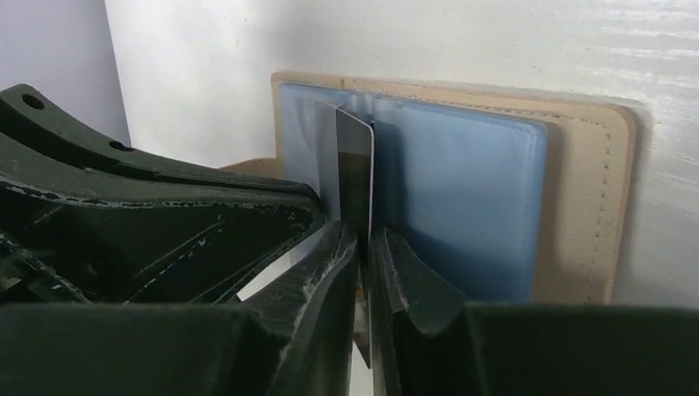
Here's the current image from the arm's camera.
For the spot at pixel [134, 294] versus the spot at pixel [219, 106], closer to the camera is the spot at pixel [134, 294].
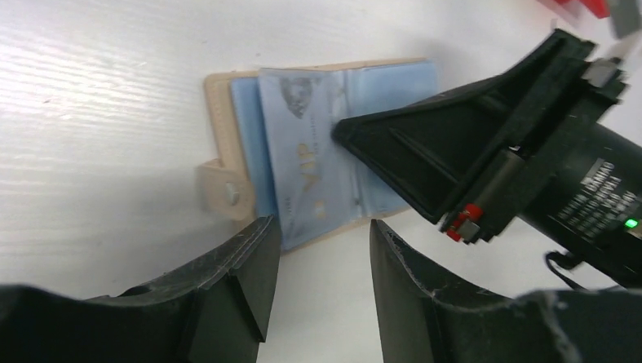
For the spot at pixel [447, 223] versus the spot at pixel [312, 28], closer to the camera is the spot at pixel [447, 223].
